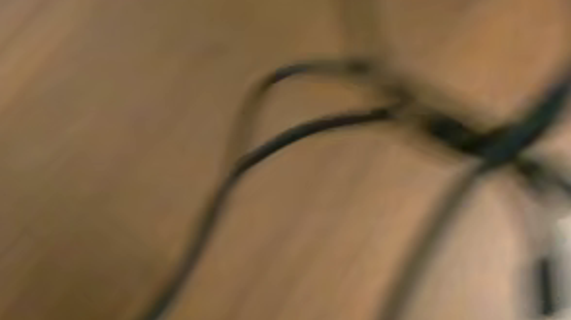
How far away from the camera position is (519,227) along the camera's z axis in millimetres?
399

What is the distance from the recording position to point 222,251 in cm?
38.5

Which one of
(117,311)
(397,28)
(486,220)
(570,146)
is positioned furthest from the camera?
(397,28)

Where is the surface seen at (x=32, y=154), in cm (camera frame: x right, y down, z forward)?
(-17.7, -0.4, 42.4)

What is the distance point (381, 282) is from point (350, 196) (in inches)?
2.38

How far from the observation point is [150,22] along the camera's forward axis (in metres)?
0.499

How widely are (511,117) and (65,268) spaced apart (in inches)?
12.26

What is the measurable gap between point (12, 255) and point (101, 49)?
180mm

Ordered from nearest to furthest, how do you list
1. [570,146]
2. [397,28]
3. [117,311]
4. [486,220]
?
1. [117,311]
2. [486,220]
3. [570,146]
4. [397,28]

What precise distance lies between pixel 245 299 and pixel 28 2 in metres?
0.322

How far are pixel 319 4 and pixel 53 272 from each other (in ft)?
0.948

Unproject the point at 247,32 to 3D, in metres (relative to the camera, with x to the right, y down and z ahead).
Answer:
(-0.031, -0.099, 0.493)

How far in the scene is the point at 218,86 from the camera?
1.514 ft

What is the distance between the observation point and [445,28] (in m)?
0.496

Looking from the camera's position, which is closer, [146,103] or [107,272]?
[107,272]

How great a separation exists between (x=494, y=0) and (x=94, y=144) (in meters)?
0.324

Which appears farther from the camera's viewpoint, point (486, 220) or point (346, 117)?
point (346, 117)

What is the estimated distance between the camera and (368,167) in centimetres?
42.2

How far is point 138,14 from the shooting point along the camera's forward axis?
1.655 ft

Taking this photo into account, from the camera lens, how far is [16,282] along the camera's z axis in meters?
0.371

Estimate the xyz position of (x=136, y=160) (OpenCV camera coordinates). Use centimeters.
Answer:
(-10.2, 0.0, 42.3)

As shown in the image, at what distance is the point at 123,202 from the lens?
15.90 inches

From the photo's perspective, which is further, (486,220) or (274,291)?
(486,220)
